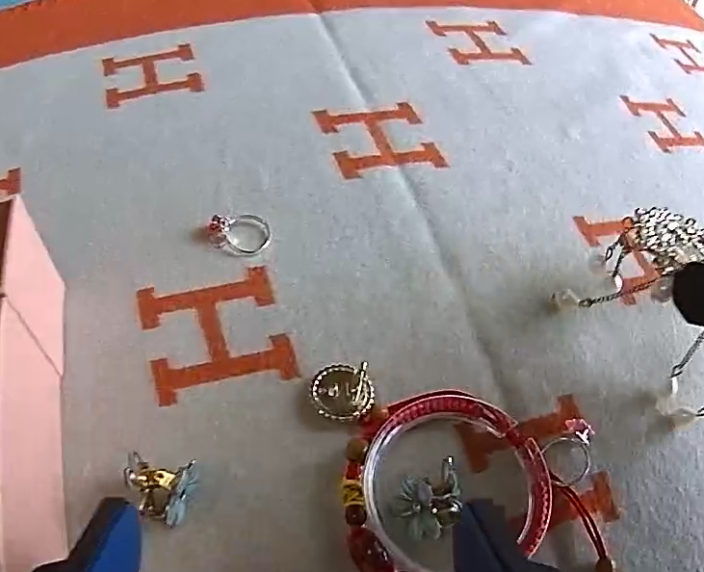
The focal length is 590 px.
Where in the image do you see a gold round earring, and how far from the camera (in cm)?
[342, 389], 17.8 cm

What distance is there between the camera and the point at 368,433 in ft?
0.553

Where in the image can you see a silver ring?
(243,232)

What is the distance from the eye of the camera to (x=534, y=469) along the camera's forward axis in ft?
0.556

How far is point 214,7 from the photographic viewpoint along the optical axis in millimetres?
301

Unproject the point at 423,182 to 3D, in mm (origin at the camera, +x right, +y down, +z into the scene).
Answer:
(29, -42, 235)

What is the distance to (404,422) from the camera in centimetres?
17.3

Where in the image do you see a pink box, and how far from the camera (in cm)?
[29,324], 14.7 cm

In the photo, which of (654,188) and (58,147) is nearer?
(58,147)

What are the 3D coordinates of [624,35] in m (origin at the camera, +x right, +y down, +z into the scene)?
(0.184, -0.171, 0.343)

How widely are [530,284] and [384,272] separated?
2.15 inches

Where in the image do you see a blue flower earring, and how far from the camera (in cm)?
(162, 482), 14.5 cm

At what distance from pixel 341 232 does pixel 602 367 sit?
106 mm

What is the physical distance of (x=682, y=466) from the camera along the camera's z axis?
17.8cm

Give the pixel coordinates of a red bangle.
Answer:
(533,462)

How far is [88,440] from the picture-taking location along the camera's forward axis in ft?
0.530

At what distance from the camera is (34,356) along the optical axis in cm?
14.7

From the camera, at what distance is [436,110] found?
263 millimetres

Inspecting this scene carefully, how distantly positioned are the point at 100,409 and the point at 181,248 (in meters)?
0.065

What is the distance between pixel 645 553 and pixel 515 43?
0.266 metres

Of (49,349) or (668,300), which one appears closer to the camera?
(49,349)
